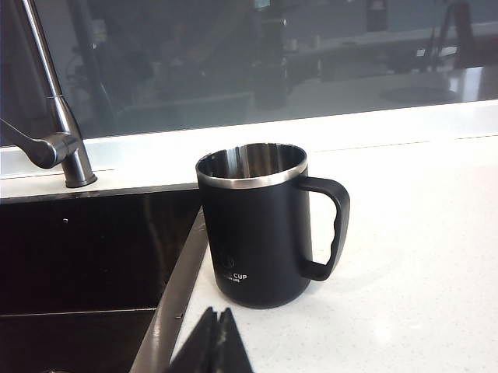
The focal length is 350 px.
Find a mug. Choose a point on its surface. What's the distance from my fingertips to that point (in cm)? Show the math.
Where the fingertips would meet: pixel (220, 323), depth ≈ 9.6 cm
Mug: pixel (261, 230), depth ≈ 24.2 cm
Ahead = object depth − fingertip depth = 24.2 − 9.6 = 14.6 cm
Right of the fingertips ≈ 1.5 cm
Down from the fingertips ≈ -0.6 cm
Distance = √(ahead² + right² + down²) = √(14.6² + 1.5² + (-0.6)²) = 14.7 cm
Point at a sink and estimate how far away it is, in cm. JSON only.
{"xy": [86, 256], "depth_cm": 53.5}
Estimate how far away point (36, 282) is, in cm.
55.5
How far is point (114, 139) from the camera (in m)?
0.620
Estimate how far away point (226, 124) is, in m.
0.622
